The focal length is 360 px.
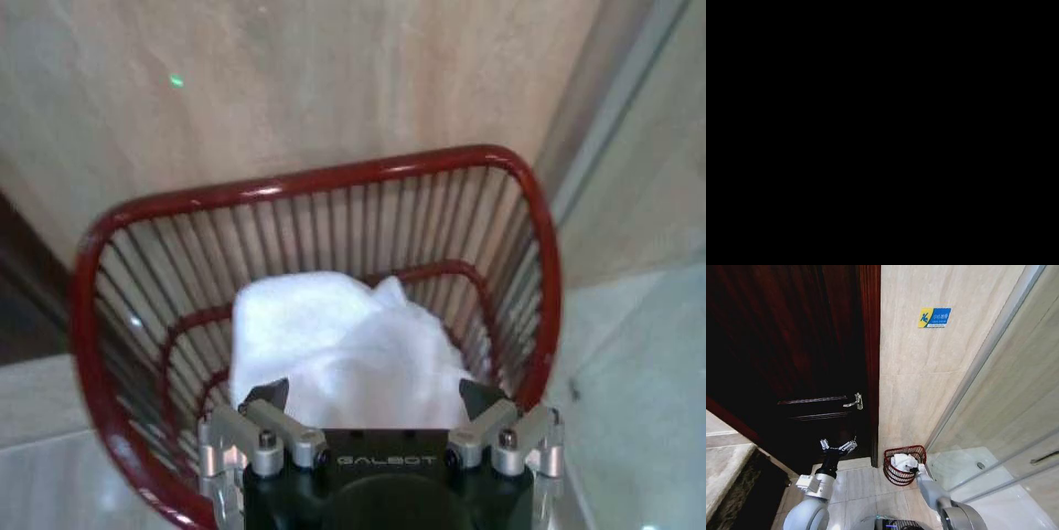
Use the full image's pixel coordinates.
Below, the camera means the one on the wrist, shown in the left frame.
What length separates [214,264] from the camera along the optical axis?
341mm

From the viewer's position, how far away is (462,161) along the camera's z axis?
35.2cm

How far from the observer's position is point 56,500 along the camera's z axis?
59.7 cm

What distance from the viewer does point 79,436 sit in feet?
2.079
